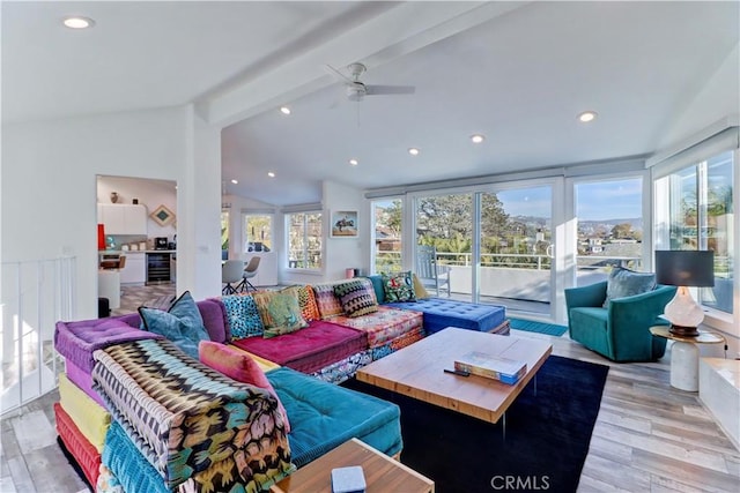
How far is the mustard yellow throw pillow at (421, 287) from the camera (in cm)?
479.7
